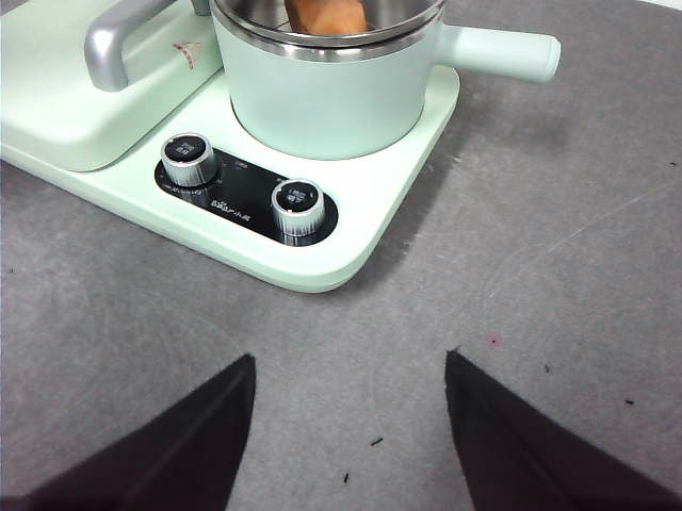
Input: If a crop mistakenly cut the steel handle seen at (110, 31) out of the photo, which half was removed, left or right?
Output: left
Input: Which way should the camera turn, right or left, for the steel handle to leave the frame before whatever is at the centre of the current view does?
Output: right
